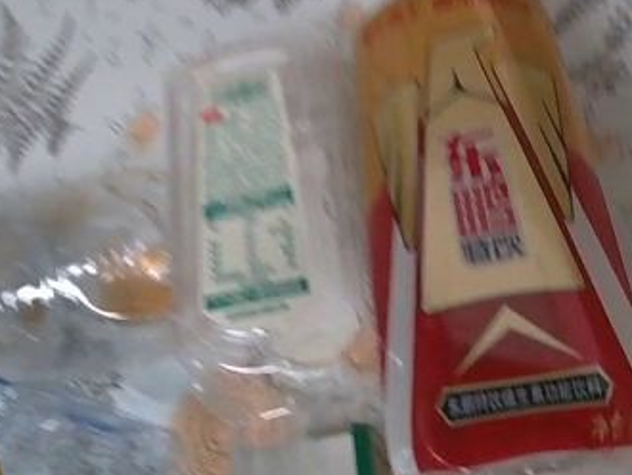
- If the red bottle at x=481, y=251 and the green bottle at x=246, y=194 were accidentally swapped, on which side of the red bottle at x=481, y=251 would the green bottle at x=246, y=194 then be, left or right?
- Right
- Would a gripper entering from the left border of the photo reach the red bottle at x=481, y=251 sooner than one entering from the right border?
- No
